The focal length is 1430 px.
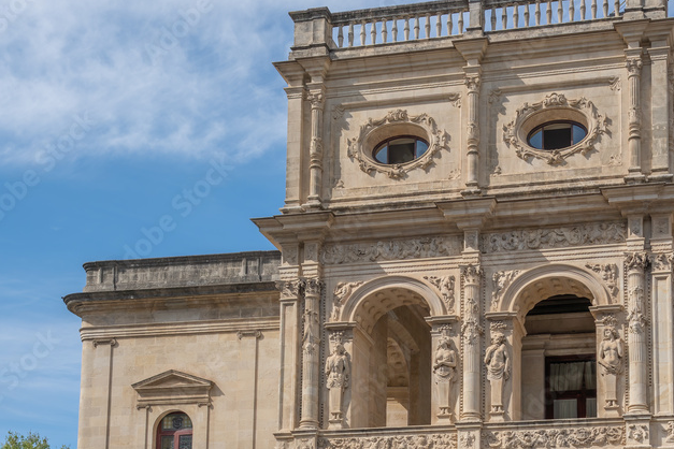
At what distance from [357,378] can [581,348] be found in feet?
22.3

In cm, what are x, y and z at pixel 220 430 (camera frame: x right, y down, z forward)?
(-288, 511, 3555)

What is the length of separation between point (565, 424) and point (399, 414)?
941cm

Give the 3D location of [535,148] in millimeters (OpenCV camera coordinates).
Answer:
(4462, -1703, 32455)

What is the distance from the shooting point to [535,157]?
3222cm

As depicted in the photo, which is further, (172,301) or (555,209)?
(172,301)

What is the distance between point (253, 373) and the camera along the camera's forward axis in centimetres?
3577

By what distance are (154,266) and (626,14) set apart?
1364cm

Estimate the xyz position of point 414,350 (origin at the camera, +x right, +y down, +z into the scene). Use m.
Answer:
(2.03, 3.32, 37.87)

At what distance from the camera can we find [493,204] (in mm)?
31364

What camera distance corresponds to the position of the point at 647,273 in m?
30.4

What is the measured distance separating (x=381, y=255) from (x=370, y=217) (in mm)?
911

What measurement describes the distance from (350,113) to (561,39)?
5120mm

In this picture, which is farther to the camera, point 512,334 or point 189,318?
point 189,318

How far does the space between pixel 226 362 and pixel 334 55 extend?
8242mm

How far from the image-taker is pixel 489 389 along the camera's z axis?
30656mm

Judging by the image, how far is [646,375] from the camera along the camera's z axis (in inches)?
1169

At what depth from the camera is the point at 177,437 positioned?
36066 millimetres

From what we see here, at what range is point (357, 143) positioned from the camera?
3339 centimetres

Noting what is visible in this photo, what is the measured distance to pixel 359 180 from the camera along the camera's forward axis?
1305 inches
